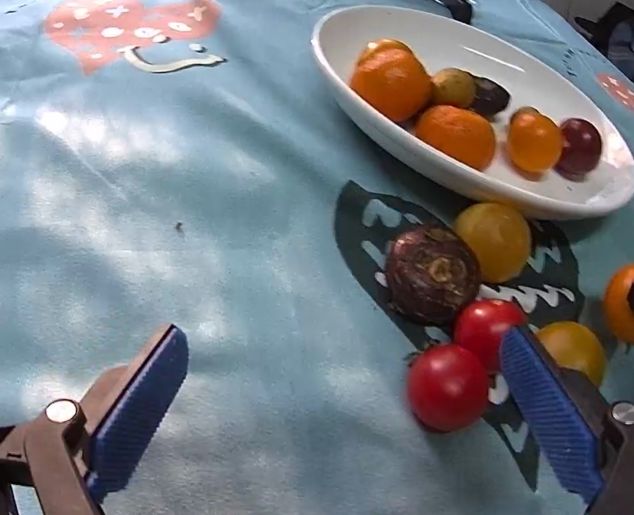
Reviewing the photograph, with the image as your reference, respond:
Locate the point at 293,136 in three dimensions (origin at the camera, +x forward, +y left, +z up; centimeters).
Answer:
(22.2, 1.4, 6.7)

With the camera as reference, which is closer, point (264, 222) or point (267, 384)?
point (267, 384)

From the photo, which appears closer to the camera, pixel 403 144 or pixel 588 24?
pixel 403 144

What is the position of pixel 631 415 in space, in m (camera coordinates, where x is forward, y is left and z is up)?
(0.063, -0.064, -0.036)

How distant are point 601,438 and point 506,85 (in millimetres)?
340

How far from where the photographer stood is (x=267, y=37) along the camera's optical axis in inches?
11.54

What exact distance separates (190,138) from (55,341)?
12.8 centimetres

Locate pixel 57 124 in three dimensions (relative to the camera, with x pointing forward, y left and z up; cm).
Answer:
(19.5, 15.2, 7.1)

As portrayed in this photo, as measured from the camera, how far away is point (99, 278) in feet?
0.50

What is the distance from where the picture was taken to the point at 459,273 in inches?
6.48

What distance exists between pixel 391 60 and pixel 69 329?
8.07 inches

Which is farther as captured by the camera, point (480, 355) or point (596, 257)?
point (596, 257)

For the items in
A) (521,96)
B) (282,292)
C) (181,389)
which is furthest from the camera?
(521,96)

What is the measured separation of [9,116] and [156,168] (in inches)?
4.63

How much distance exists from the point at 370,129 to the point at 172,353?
5.82 inches

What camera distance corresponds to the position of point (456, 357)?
0.14m

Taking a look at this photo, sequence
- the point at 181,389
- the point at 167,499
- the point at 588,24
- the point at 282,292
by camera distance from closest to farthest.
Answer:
the point at 167,499 < the point at 181,389 < the point at 282,292 < the point at 588,24

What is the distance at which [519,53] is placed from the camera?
32.5 centimetres

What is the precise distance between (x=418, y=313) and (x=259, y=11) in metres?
0.30

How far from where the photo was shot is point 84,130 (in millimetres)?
197

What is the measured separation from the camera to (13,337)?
12.9cm

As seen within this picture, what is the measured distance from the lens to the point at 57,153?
184 millimetres

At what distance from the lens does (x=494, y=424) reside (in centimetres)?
14.5
